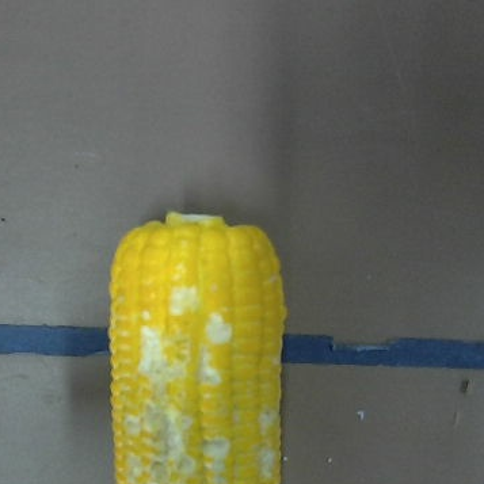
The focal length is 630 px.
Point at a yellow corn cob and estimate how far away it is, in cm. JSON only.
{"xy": [195, 288], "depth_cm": 16.1}
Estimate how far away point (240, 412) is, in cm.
16.8
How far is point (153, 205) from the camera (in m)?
0.205
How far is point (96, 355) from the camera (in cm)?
21.1
